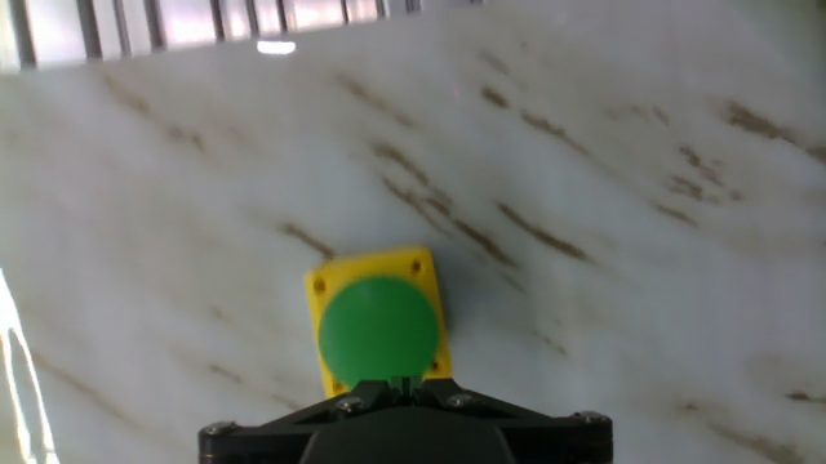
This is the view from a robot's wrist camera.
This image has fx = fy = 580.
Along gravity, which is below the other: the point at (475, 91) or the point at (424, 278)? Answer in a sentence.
The one that's lower is the point at (475, 91).
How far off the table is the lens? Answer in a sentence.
The lens's height over the table is 375 millimetres.
